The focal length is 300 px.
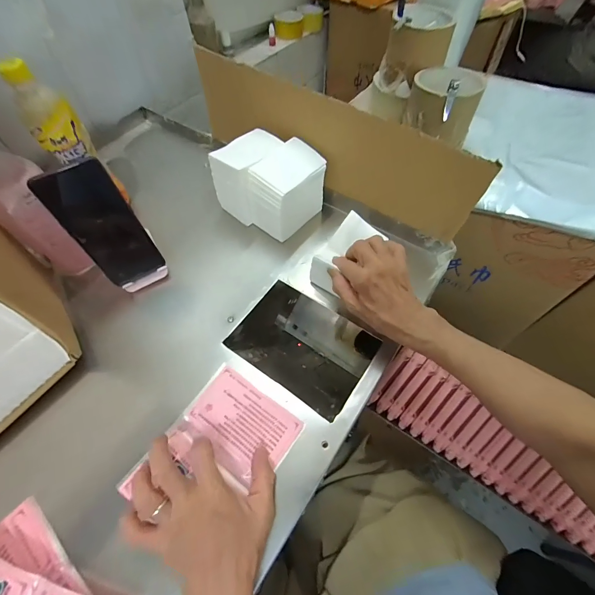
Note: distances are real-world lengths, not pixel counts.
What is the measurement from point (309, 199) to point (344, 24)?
2.779 feet

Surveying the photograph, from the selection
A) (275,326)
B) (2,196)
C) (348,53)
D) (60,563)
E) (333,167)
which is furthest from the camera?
(348,53)

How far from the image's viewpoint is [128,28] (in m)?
0.576

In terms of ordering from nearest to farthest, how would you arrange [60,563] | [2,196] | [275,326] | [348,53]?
[60,563], [2,196], [275,326], [348,53]

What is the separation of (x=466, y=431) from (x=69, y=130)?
678 millimetres

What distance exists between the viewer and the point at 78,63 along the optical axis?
539 millimetres

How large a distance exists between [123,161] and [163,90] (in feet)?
0.712

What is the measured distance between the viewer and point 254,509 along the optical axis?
0.918 feet

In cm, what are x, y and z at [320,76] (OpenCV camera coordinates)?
(8.3, -80.6, 109.8)

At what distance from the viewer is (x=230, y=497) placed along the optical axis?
0.278 m

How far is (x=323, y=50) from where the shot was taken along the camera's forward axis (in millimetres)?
1047

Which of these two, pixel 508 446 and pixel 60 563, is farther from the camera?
pixel 508 446

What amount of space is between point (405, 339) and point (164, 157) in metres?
0.593

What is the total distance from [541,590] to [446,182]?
51.7 centimetres

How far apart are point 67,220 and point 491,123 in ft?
2.179

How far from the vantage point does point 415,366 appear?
425 millimetres

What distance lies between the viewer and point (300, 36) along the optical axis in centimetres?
97.7

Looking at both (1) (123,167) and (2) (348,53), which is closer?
(1) (123,167)

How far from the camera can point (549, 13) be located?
953 mm

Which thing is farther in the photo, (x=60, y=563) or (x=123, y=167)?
(x=123, y=167)

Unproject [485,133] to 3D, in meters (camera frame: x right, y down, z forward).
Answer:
(0.318, -0.277, 0.508)

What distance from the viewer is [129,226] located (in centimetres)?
39.8

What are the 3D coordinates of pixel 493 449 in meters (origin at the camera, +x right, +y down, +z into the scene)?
(0.255, 0.198, 0.390)
